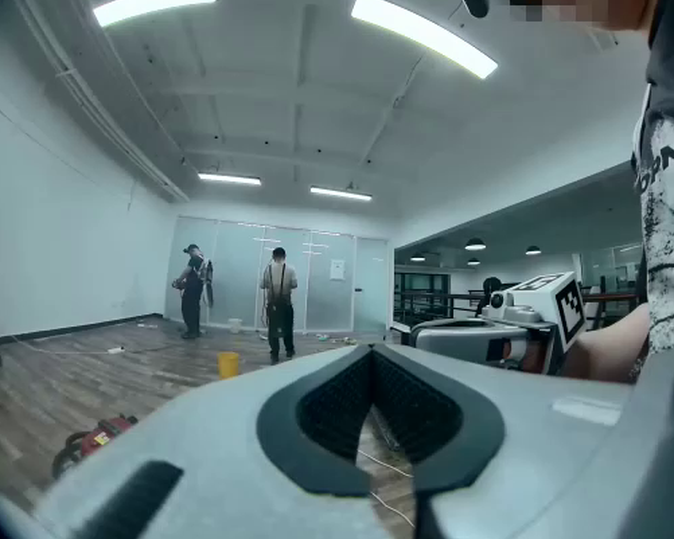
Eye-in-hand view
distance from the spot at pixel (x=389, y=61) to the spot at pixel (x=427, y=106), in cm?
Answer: 93.6 centimetres
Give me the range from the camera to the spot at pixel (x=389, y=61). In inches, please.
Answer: 68.1 inches
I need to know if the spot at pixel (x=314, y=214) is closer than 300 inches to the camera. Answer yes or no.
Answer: yes
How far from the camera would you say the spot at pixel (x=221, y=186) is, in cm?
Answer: 455.1 centimetres
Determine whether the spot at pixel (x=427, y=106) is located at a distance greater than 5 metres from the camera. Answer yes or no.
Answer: no
